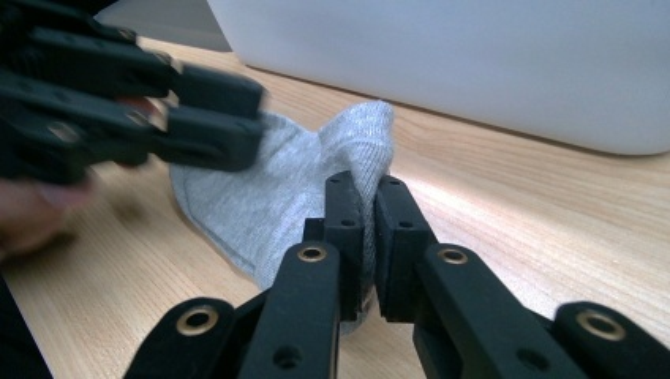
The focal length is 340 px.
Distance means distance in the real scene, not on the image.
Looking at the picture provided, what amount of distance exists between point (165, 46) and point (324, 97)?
0.21 m

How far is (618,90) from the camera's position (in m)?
0.13

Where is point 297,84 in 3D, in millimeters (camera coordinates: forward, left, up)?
(248, 26, 76)

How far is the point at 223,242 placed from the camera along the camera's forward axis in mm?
166

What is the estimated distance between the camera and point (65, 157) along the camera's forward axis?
0.351 ft

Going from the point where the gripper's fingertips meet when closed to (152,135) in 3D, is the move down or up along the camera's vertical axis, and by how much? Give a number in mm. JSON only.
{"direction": "up", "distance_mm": 26}

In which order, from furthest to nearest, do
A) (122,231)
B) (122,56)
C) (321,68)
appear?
1. (321,68)
2. (122,231)
3. (122,56)

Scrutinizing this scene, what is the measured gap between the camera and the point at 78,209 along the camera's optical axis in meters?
0.21

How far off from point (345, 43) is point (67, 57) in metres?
0.13

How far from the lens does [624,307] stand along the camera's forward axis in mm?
117

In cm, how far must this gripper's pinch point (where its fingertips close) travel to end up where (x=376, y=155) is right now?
3.1

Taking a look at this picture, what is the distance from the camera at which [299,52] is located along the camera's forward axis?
0.739ft

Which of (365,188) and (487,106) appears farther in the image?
(487,106)

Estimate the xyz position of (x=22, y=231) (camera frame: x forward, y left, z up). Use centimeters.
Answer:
(15.9, 14.5, -2.0)

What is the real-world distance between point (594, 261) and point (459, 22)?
0.11 meters

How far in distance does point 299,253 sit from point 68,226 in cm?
20.4

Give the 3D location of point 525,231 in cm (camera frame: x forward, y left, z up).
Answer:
(14.2, -7.9, -1.8)

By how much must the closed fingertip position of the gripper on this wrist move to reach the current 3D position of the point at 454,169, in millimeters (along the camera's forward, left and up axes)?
(58, -51, 16)

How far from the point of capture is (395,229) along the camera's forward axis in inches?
2.77

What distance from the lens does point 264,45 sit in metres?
0.24

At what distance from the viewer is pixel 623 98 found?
13.2 centimetres

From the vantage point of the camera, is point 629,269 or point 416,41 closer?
point 629,269

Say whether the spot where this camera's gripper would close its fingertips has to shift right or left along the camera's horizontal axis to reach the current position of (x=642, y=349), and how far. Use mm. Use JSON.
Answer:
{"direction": "right", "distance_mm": 34}

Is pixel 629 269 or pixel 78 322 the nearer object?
pixel 629 269

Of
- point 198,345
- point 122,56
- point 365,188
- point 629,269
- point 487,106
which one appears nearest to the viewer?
point 198,345

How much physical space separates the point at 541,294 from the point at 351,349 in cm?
7.3

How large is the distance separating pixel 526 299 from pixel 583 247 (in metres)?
0.03
